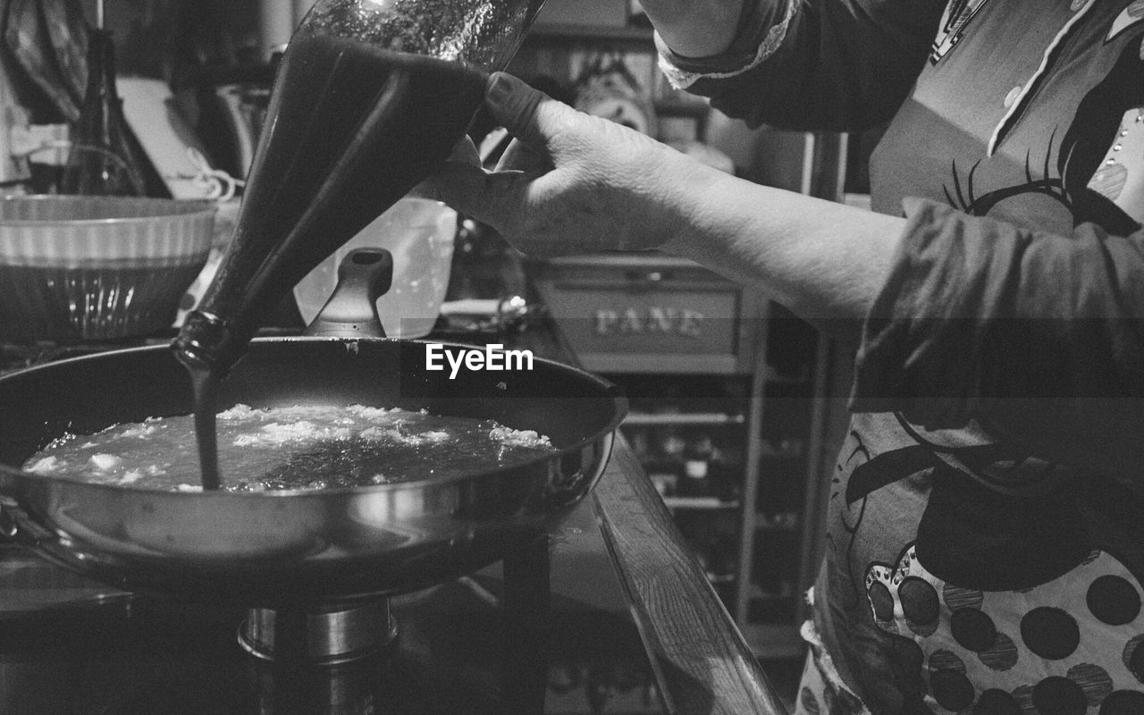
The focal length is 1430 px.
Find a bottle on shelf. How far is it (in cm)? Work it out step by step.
Location: (102, 133)
Edge pixels: (98, 29), (105, 195)
Size in pixels = √((105 − 98)² + (195 − 29)²) = 166 px
Physical size ≈ 20.0 cm
Depth = focal length × physical size / size in pixels = 1430 × 20.0 / 166 = 172.3 cm
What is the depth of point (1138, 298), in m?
0.805
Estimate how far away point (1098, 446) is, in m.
0.860
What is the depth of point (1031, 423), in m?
0.838
